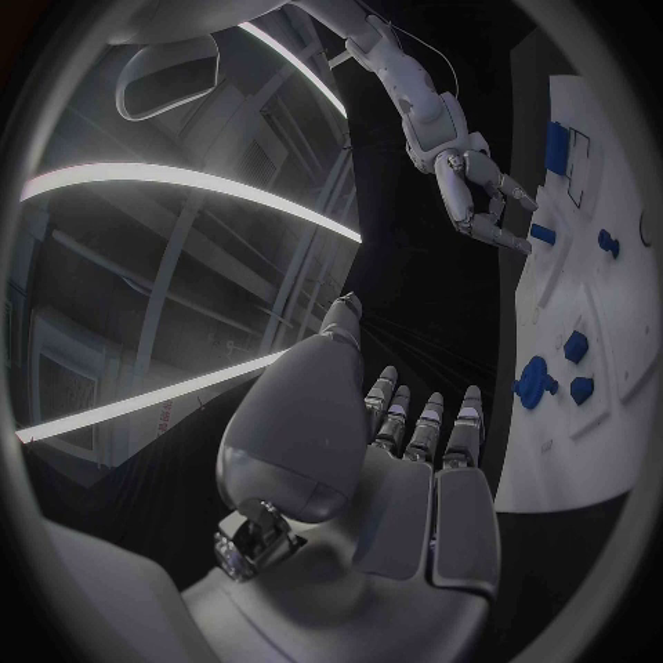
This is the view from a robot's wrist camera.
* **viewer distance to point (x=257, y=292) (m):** 2.40
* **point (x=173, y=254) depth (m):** 1.48
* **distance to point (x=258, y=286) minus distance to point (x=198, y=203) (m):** 0.87
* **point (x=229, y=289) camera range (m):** 2.15
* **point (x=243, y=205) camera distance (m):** 2.01
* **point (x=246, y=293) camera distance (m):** 2.31
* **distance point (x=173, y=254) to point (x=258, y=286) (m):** 1.15
